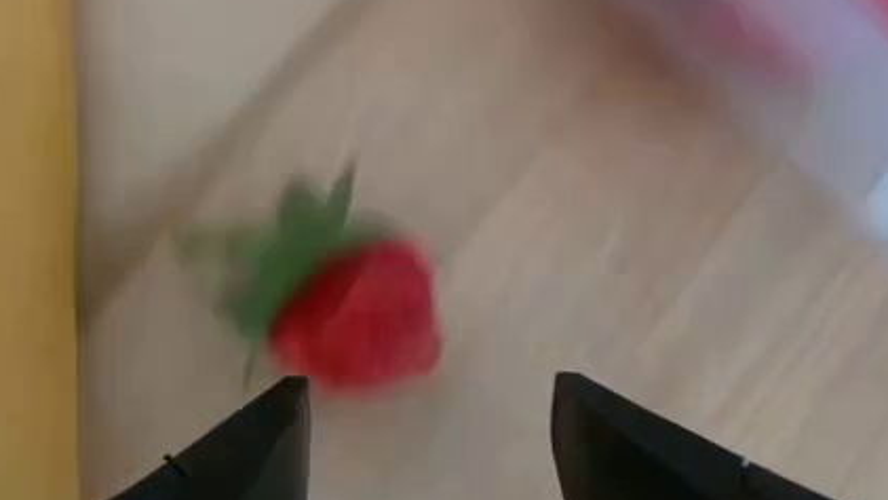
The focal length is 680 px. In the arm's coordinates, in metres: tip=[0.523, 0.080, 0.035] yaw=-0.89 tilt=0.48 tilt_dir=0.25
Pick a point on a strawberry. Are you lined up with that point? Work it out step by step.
Strawberry: at (359, 315)
Where the gripper would land: (379, 387)
Offset right in the picture ≈ -0.011 m
Offset up in the picture ≈ 0.014 m
Picture right, in the arm's axes = (cos(yaw), sin(yaw)) = (cos(-0.89), sin(-0.89)) = (0.629, -0.777)
Picture up, in the arm's axes = (-sin(yaw), cos(yaw)) = (0.777, 0.629)
Move = offset right × picture right + offset up × picture up = -0.011 × (0.629, -0.777) + 0.014 × (0.777, 0.629) = (0.004, 0.017) m
Target = tip + move = (0.523, 0.080) + (0.004, 0.017) = (0.527, 0.097) m
Distance to move = √(0.004² + 0.017²) = 0.017 m
Lined up (within 0.02 m)? 0.017 < 0.02, so yes
